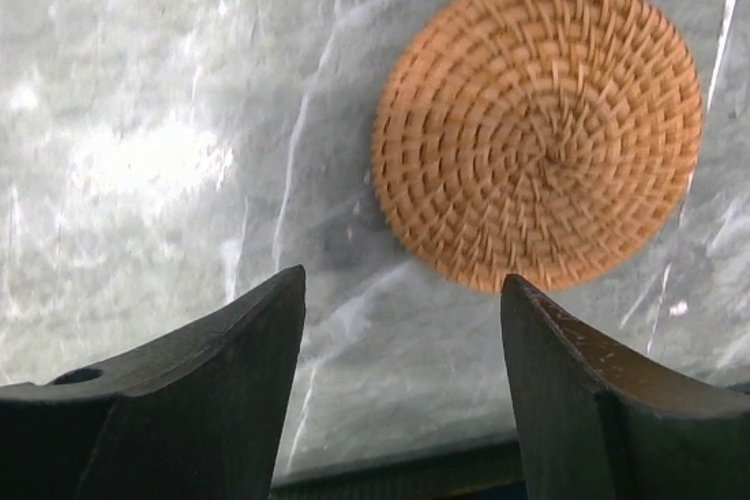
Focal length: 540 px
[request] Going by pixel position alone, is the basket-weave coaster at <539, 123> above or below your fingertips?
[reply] Above.
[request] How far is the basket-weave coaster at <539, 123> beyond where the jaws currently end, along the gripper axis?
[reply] 37 mm.
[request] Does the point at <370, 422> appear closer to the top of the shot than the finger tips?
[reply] No.
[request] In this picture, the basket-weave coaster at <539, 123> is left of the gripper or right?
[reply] Right.
